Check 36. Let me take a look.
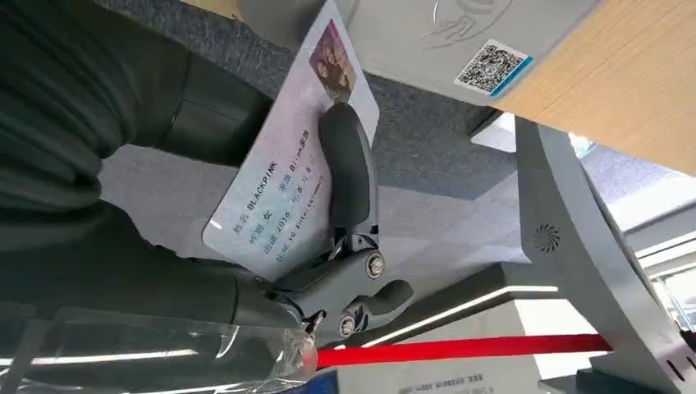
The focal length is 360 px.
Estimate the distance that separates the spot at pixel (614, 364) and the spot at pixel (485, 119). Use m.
0.89

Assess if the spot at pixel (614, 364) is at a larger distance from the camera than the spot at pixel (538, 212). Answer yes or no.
no

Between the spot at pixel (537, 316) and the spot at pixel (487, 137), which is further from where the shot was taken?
spot at pixel (537, 316)

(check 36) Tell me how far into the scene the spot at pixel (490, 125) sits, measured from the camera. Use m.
1.36

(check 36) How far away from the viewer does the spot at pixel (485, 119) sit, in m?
1.37

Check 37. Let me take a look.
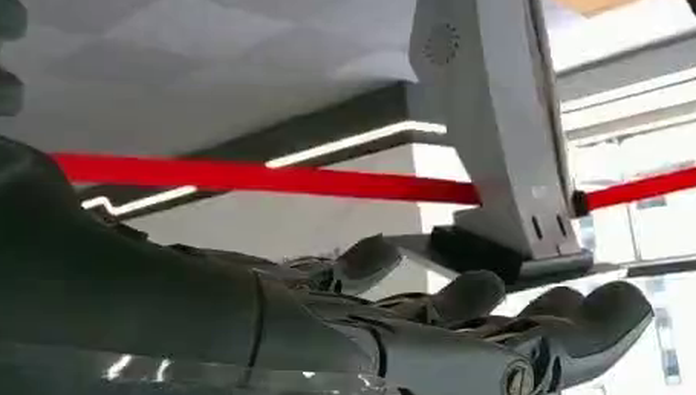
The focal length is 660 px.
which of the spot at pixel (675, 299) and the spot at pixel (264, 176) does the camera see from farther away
spot at pixel (675, 299)

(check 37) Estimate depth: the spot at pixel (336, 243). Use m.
3.82

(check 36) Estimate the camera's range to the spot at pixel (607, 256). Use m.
1.07

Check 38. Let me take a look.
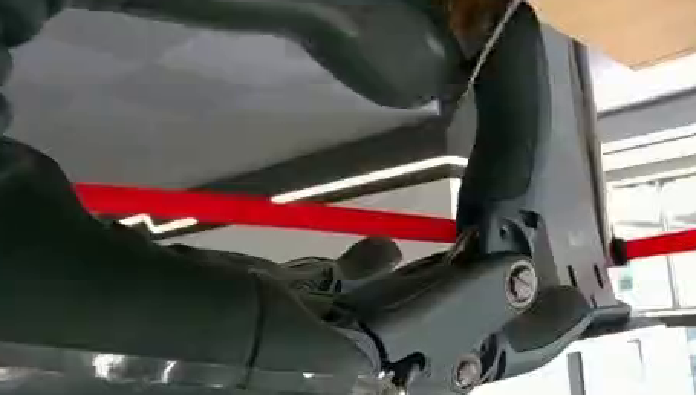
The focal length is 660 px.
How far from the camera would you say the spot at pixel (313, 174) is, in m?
4.17

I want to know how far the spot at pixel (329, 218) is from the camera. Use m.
1.04

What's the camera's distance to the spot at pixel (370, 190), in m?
3.81

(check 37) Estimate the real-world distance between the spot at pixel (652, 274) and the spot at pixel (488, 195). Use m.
2.75

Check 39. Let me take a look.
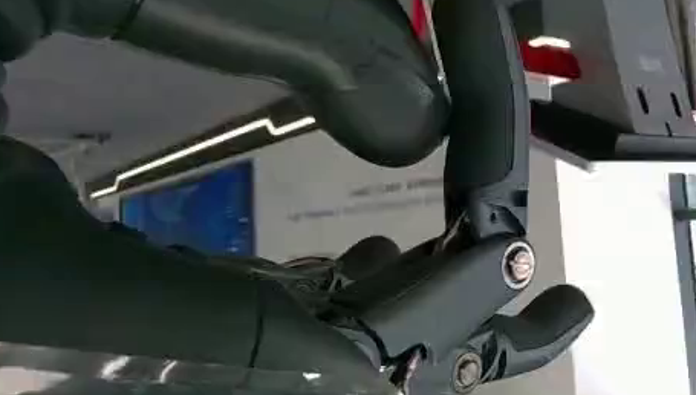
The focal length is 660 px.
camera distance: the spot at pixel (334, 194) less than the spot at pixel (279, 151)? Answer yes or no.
yes

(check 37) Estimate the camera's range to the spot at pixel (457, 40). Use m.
1.36

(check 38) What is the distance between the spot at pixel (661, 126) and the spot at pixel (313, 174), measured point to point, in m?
2.07

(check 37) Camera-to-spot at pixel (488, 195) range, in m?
1.31

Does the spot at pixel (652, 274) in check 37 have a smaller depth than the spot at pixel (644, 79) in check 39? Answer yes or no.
no

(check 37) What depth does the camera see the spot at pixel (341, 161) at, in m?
3.80

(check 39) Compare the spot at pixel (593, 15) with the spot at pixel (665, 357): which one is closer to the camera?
spot at pixel (593, 15)

